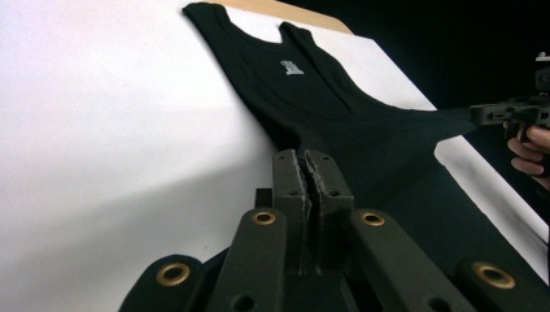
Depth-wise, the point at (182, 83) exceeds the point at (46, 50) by forty-seven millimetres.
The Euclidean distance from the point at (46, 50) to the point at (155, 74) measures sixty-three millimetres.
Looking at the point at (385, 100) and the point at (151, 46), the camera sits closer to the point at (151, 46).
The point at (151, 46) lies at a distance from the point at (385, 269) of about two hundred thirty-four millimetres.
